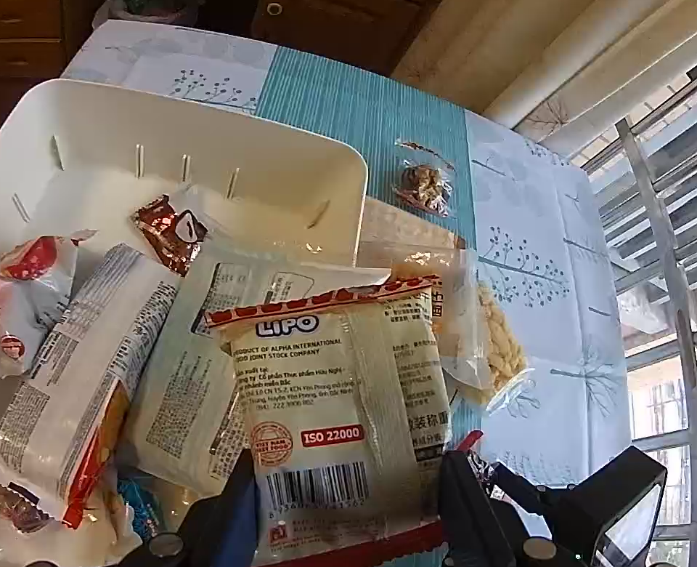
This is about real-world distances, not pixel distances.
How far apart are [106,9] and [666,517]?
5.237 ft

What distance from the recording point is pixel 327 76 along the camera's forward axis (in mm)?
448

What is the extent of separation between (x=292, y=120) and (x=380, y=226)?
139 millimetres

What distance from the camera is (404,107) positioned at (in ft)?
1.54

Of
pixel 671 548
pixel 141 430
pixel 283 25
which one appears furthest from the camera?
pixel 283 25

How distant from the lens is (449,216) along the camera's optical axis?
0.42 meters

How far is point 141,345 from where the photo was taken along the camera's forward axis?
0.757 ft

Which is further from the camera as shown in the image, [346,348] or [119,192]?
[119,192]

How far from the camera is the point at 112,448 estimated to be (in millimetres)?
210

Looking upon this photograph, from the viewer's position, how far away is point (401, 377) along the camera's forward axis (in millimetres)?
119

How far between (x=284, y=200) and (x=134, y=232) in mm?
117

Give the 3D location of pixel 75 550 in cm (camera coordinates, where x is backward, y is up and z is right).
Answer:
(-20.4, -15.9, -17.3)

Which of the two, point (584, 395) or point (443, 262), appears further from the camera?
point (584, 395)

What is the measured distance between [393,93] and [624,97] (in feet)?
0.91

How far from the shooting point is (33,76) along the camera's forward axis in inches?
37.47

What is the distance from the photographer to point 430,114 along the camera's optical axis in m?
0.48

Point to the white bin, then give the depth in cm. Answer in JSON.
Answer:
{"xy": [81, 119], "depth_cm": 26.9}

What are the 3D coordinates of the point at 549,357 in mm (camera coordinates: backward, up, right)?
(-405, -68, 199)

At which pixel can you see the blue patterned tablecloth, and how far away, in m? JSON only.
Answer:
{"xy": [393, 97], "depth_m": 0.471}
